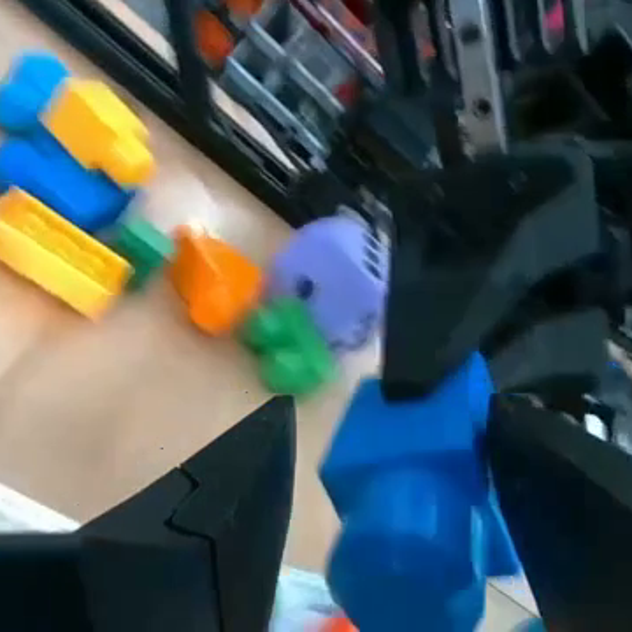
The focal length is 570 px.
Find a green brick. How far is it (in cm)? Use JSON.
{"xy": [143, 244], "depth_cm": 31.1}
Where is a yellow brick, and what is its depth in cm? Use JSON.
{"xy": [21, 234], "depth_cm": 26.2}
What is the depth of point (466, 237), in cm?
15.8
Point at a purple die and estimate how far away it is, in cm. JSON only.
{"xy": [334, 260], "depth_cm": 38.8}
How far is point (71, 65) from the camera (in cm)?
43.8
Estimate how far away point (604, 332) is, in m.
0.164
